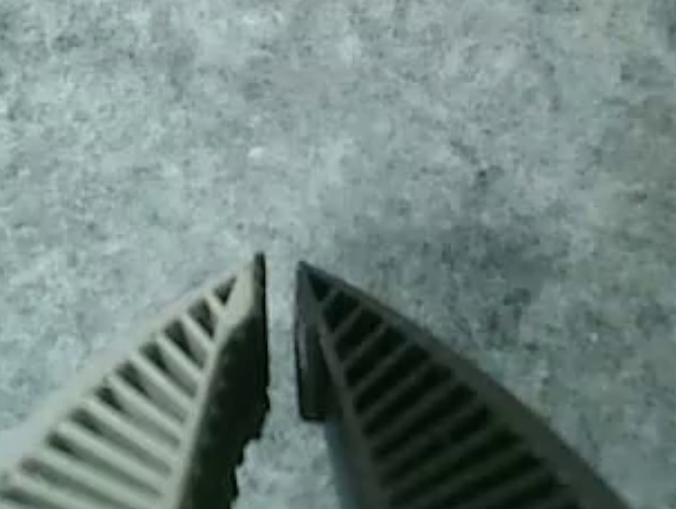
Operator: distance between the surface at (248, 505) and the surface at (400, 21) in cm? Tell me briefly.
Robot: Estimated: 7.3 cm.
Operator: Could you estimate how far the surface at (248, 505) is from the camera in cm? Answer in a sentence.
Robot: That's 14.3 cm.
Operator: How far back from the lens is the surface at (59, 443) in cm? Tell me briefly.
Robot: Maybe 10.4 cm.
